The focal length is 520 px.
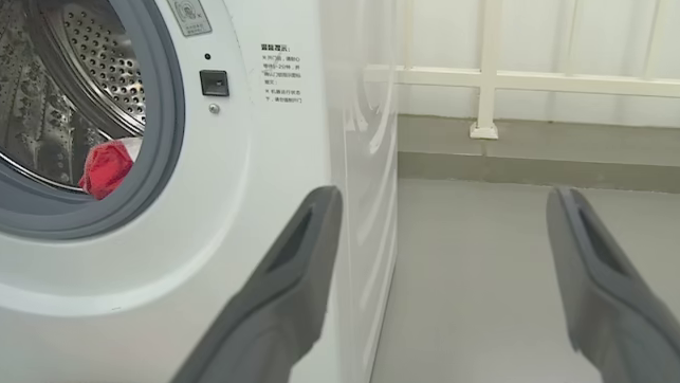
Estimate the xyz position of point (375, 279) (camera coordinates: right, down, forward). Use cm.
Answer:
(4.9, 12.0, 72.2)

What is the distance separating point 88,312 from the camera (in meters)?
0.570

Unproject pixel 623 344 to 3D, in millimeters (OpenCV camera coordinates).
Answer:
(42, 23, 73)

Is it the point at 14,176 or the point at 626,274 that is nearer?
the point at 626,274

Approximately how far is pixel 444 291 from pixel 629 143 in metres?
0.718

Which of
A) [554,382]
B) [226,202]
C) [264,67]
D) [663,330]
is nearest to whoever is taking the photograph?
[663,330]

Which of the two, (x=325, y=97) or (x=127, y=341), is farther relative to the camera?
(x=127, y=341)

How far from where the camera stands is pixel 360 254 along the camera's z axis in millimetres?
587

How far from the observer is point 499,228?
3.520ft

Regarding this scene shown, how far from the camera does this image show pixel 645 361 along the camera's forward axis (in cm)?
6.9

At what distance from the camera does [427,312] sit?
2.846 feet

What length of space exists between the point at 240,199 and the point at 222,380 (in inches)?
15.91

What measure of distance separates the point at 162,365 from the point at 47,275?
0.484 feet

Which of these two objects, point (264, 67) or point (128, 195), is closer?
point (264, 67)

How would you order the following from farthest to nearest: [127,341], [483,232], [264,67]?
[483,232] > [127,341] > [264,67]

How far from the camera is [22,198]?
1.929 ft

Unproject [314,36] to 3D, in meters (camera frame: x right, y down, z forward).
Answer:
(-0.019, -0.115, 0.386)

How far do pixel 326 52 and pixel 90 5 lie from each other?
58.5 cm

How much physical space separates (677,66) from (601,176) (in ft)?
1.200

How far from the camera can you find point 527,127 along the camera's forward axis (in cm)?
137.4

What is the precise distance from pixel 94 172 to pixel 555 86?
1.065 meters

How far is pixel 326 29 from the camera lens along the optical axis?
1.294 ft

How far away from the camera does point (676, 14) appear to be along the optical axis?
114.2 cm
